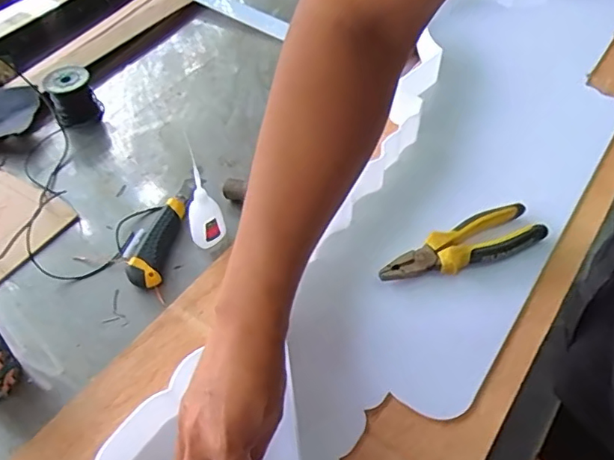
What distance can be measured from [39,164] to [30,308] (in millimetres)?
250

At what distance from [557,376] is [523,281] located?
112 mm

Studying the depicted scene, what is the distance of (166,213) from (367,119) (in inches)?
13.83

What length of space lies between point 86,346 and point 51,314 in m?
0.07

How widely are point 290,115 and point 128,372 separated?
0.32 meters

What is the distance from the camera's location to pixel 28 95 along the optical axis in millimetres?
807

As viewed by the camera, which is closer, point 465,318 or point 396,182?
point 465,318

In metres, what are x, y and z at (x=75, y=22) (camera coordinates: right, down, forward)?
(-0.463, -0.416, 1.024)

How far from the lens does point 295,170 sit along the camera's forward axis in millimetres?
368

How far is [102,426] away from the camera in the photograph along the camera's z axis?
475 mm

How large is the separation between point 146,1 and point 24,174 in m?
0.49

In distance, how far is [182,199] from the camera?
0.68m

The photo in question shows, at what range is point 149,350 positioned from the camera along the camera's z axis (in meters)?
0.53

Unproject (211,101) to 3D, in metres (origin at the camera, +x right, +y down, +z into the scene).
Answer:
(-0.157, -0.210, 0.853)

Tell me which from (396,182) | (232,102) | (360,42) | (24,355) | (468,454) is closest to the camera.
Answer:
(360,42)

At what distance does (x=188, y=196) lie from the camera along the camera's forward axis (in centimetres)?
68.9

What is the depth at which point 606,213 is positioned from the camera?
0.64m

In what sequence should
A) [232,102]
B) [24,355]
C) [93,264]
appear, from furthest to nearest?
[232,102] > [93,264] > [24,355]

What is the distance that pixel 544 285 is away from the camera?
0.58 metres

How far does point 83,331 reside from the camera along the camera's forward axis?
56.0 cm

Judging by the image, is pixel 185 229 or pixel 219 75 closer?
pixel 185 229

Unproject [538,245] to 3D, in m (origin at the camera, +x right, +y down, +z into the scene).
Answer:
(0.256, 0.017, 0.613)

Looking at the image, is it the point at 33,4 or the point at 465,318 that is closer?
the point at 465,318
